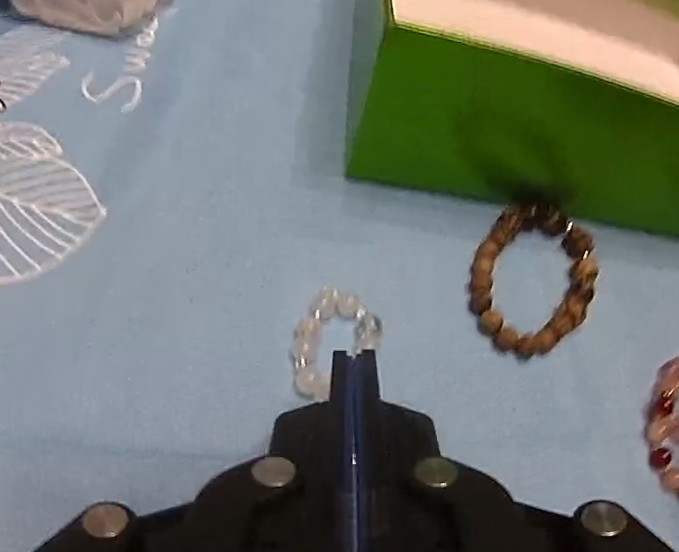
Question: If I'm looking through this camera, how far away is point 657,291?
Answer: Approx. 0.214 metres.

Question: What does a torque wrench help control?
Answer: How tightly a fastener is turned

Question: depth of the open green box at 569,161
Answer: Approx. 0.198 metres.

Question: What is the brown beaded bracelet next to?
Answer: The brown beaded bracelet is next to the green box.

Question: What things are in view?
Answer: Beaded bracelets, a green box, a patterned blue cloth, a gripper

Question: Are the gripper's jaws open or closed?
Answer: Closed, or nearly so

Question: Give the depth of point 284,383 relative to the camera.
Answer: Approx. 0.163 metres.

